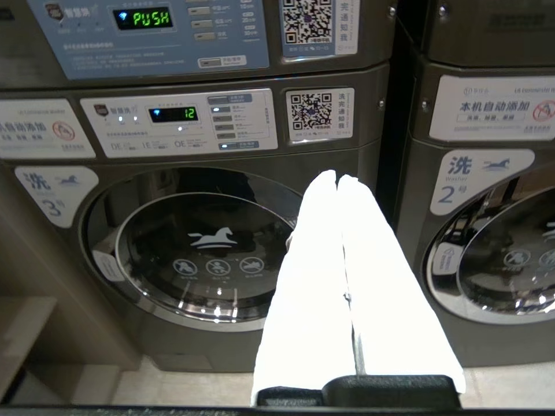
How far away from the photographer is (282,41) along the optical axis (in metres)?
0.504

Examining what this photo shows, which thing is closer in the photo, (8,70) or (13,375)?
(8,70)

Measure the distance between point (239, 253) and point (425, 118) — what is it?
46.5cm

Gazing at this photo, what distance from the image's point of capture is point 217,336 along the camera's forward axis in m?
1.058

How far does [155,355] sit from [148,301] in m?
0.338

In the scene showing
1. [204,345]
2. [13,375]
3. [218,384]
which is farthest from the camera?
[218,384]

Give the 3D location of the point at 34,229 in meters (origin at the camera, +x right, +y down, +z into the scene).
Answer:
(-0.507, 0.046, 0.831)

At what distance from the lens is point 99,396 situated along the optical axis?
119.9 cm

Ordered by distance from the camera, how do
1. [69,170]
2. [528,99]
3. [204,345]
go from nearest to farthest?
[528,99]
[69,170]
[204,345]

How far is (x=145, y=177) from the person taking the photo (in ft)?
2.245

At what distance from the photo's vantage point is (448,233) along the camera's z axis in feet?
2.446

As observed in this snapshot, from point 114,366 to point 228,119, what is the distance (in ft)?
3.415

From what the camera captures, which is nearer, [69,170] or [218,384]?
[69,170]

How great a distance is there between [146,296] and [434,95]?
30.24 inches

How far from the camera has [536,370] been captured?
1.143 metres

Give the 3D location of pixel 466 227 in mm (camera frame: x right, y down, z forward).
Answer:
(376, 39, 731)

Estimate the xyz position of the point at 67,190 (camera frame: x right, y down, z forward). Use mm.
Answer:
(-380, -31, 716)

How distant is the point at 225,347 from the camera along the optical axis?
110.8 cm

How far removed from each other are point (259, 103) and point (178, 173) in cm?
20.4

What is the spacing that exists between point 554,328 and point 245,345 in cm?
85.8

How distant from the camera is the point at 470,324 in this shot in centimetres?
96.7

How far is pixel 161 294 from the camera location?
945 mm

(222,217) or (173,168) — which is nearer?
(173,168)
